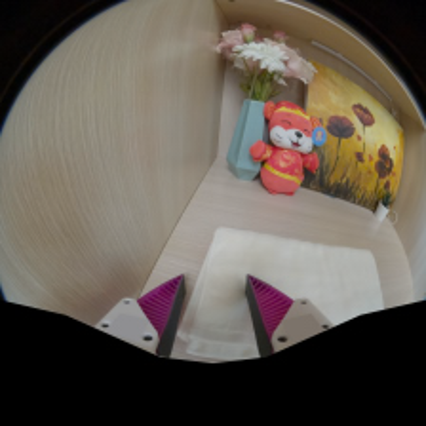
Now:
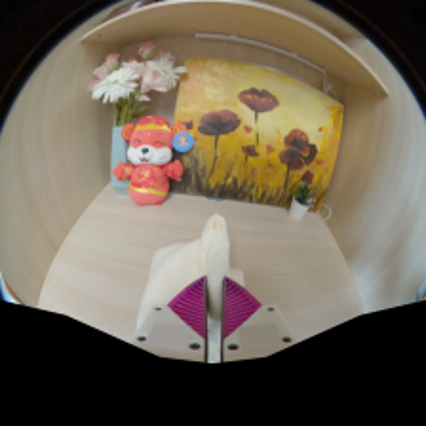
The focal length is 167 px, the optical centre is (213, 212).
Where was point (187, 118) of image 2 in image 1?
[317, 115]
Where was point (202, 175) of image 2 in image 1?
[325, 172]
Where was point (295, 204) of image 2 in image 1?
[382, 207]
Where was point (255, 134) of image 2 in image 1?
[363, 143]
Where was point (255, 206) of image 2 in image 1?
[355, 206]
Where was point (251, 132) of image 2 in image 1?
[361, 141]
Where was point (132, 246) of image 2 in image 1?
[291, 237]
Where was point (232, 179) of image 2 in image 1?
[346, 180]
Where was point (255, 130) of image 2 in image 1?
[363, 140]
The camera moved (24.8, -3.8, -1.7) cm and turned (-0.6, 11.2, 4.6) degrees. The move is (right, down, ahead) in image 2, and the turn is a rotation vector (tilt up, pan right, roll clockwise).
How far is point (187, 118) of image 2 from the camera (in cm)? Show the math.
Match in image 1: (317, 115)
Lens distortion: too large to triangulate
Depth ≈ 36.5 cm
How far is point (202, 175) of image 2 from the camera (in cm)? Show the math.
Match in image 1: (325, 172)
Lens distortion: too large to triangulate
Depth ≈ 43.7 cm
